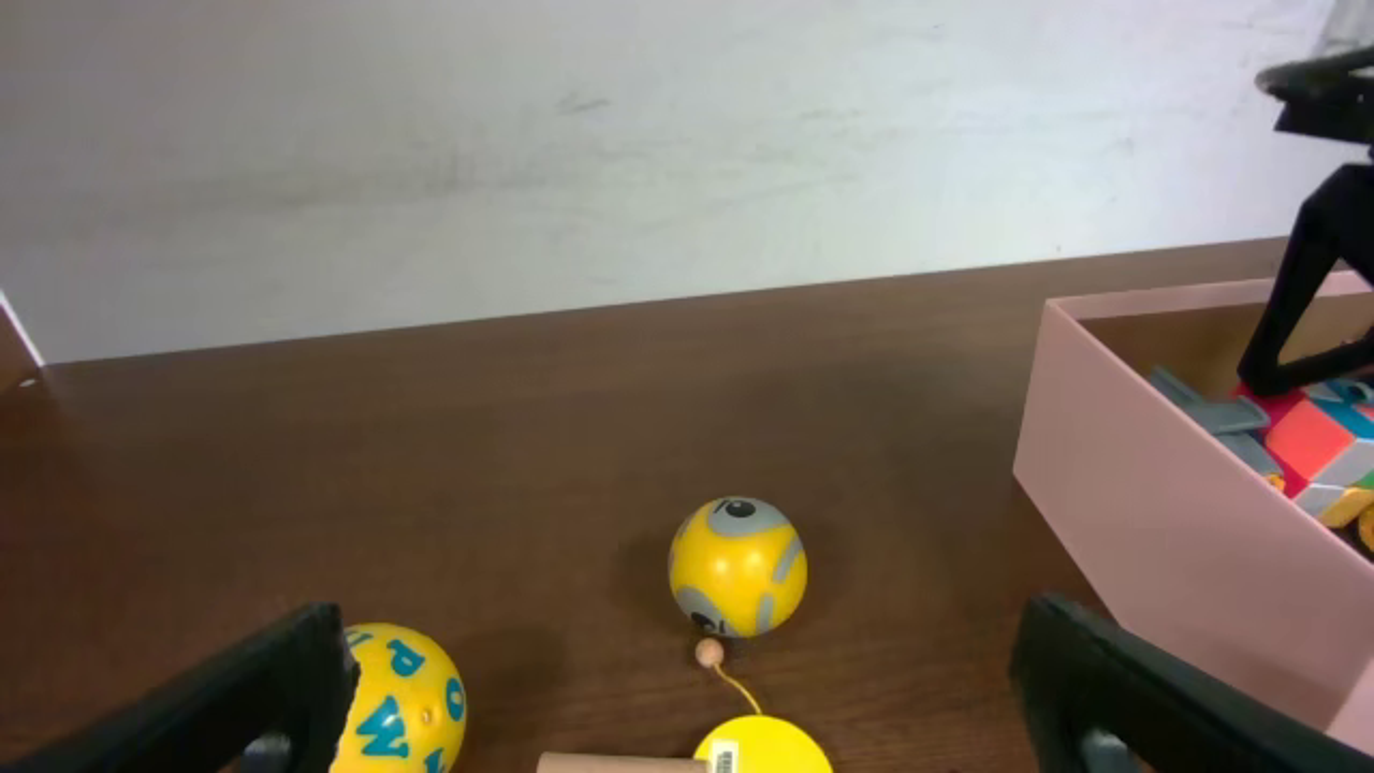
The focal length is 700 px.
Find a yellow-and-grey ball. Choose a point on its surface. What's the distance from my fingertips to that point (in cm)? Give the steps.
Where the fingertips would meet: at (683, 635), depth ≈ 9.5 cm
Yellow-and-grey ball: at (737, 557), depth ≈ 26.8 cm
Ahead = object depth − fingertip depth = 26.8 − 9.5 = 17.3 cm
Right of the fingertips ≈ 1.9 cm
Down from the fingertips ≈ 3.1 cm
Straight-line distance = √(ahead² + right² + down²) = √(17.3² + 1.9² + 3.1²) = 17.7 cm
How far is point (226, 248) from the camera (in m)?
0.578
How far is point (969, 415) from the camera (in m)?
0.427
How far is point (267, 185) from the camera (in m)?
0.555
